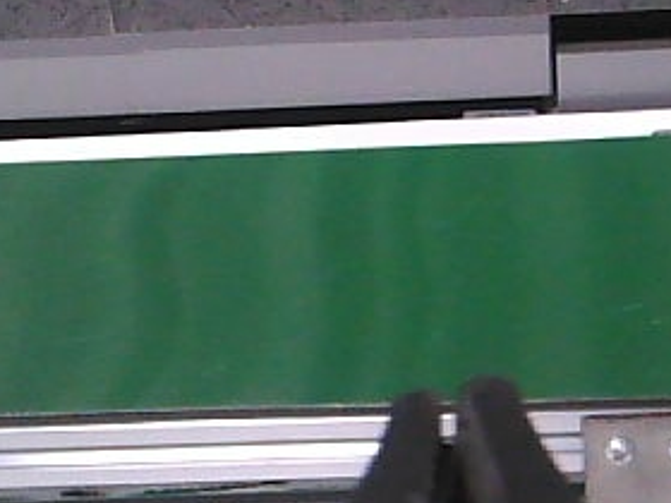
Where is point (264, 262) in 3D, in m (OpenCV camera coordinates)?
(-0.022, 0.003, 0.368)

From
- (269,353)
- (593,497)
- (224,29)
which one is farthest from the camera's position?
(224,29)

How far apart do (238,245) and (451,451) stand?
0.28 m

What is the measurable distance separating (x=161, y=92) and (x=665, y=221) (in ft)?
1.08

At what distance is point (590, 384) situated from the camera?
29.8 cm

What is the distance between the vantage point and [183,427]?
0.31 m

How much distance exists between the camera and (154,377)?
32.4 cm

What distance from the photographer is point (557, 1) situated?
55.5 cm

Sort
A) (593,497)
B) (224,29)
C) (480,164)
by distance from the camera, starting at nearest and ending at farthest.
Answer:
1. (593,497)
2. (480,164)
3. (224,29)

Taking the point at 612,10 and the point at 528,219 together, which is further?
the point at 612,10

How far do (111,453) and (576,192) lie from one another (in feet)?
0.55

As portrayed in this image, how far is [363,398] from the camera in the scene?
1.003 ft

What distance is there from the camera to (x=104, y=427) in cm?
31.3

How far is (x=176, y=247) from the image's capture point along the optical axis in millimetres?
381

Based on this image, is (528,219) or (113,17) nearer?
(528,219)

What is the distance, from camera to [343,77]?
1.983 feet

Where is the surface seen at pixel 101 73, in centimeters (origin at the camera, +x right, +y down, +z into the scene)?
(-12.0, -9.2, 61.5)

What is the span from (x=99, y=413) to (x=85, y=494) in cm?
2.5

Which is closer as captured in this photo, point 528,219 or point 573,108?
point 528,219

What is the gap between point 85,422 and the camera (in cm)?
31.5

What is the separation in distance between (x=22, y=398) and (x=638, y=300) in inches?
6.61

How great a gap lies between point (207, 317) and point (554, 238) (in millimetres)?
108

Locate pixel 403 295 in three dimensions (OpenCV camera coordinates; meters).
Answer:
(0.020, 0.013, 0.344)
